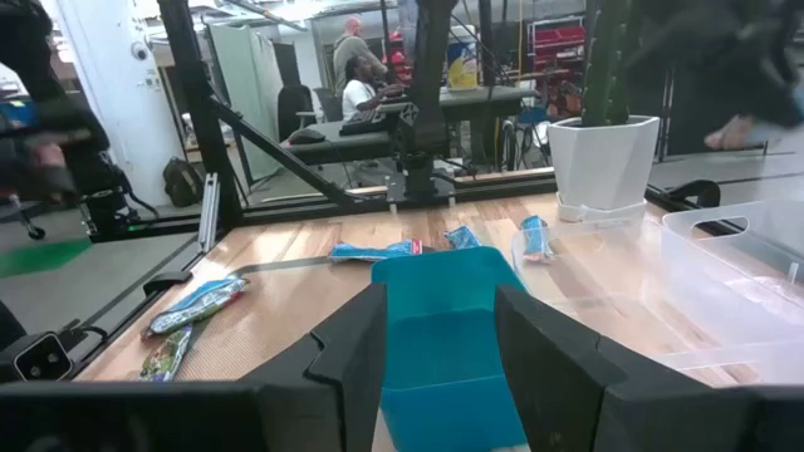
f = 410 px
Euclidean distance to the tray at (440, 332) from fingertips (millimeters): 304
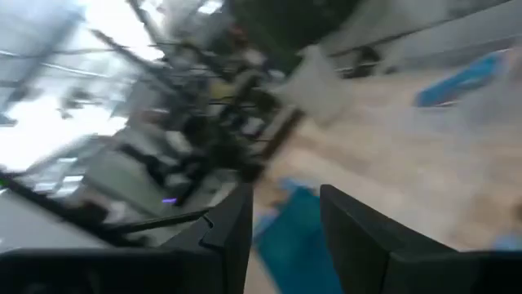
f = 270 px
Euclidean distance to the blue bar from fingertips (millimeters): 350
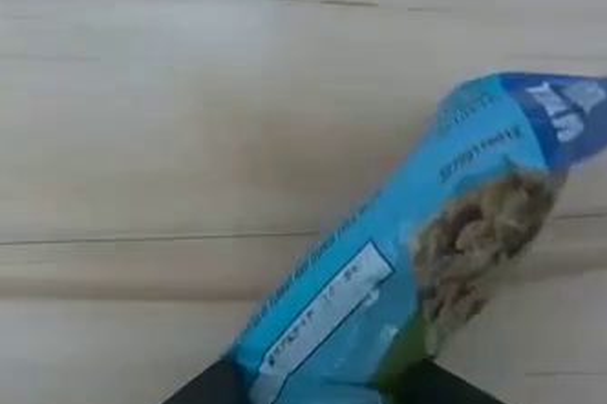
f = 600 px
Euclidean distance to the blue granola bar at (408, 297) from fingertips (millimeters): 32
